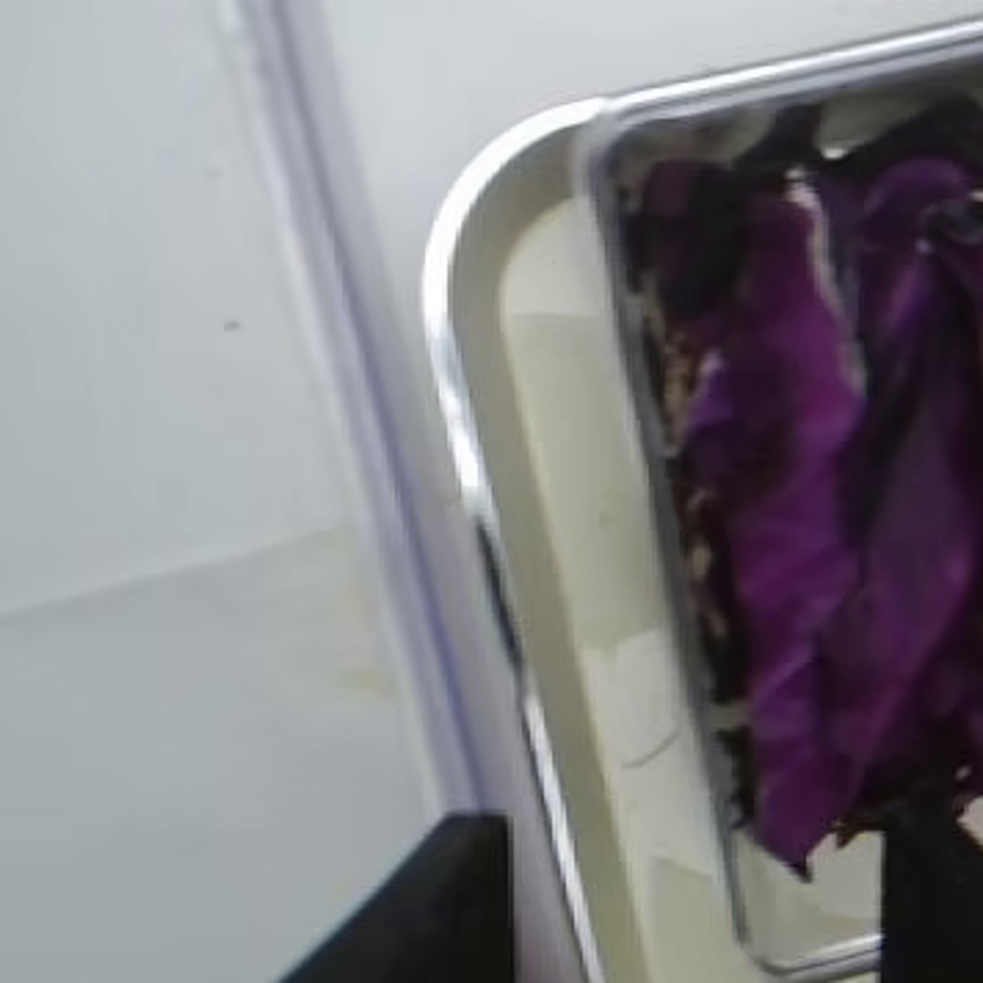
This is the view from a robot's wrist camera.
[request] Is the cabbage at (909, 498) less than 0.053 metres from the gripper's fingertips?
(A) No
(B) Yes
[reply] A
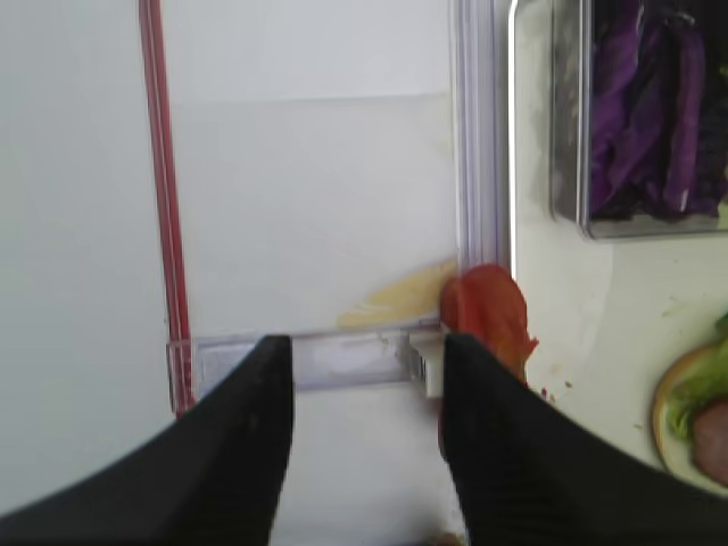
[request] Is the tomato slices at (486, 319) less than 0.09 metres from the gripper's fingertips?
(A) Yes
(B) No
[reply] B
